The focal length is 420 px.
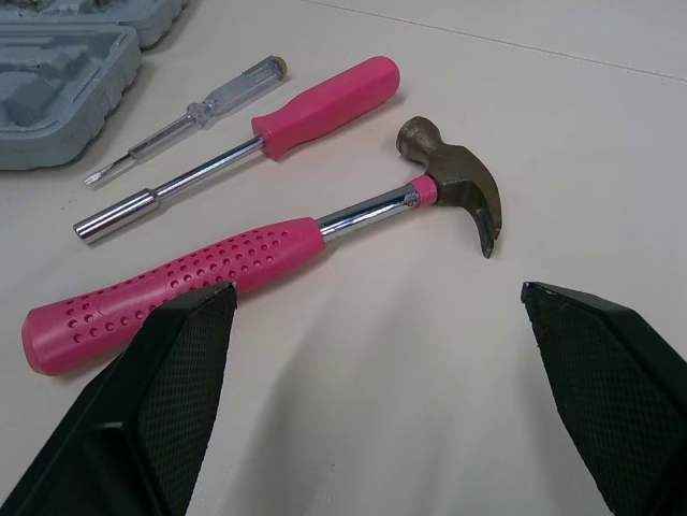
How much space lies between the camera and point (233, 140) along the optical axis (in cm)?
21.0

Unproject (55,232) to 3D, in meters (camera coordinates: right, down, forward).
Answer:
(-0.117, -0.012, 0.171)

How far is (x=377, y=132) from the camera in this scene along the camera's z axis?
208mm

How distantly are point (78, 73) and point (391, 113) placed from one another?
0.174 metres

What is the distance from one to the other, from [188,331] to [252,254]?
7.7 centimetres

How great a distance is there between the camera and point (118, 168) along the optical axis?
19.2 cm

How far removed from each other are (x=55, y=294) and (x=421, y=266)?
13.5 cm

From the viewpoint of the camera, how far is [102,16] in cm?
27.0

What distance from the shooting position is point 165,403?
0.064 m

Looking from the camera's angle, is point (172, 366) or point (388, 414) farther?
point (388, 414)

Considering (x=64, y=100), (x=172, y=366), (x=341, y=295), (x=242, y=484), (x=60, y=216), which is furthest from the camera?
(x=64, y=100)

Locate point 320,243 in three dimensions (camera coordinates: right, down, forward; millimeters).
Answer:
(-8, -7, 156)

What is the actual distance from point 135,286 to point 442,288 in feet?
0.348

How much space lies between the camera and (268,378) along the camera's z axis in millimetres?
133

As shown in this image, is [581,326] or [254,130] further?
[254,130]

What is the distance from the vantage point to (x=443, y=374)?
0.439ft

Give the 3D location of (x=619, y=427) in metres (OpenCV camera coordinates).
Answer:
(0.045, 0.026, 0.067)

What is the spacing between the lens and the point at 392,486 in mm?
115

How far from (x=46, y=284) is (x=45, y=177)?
6.4cm

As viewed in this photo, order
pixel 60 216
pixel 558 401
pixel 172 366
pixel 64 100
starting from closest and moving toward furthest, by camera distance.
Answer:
pixel 172 366 < pixel 558 401 < pixel 60 216 < pixel 64 100

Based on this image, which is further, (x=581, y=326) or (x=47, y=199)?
(x=47, y=199)

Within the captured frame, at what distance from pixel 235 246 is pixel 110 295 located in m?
0.043

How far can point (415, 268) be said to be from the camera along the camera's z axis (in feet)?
0.519
